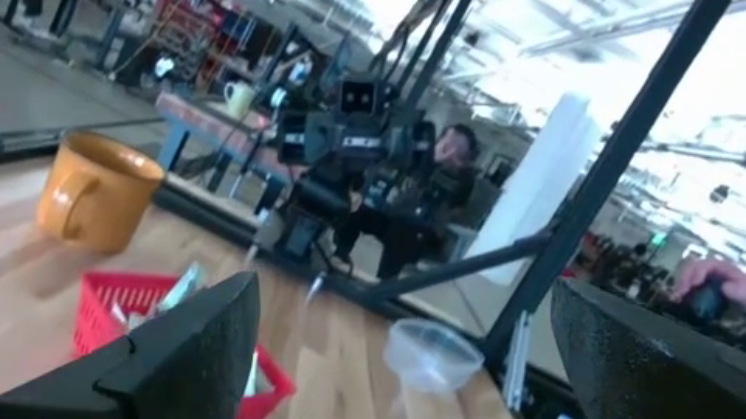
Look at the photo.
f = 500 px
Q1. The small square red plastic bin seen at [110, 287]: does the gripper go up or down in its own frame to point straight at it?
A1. Down.

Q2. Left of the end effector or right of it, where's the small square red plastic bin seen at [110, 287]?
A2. Left.

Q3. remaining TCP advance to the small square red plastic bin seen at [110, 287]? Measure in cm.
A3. 25cm.

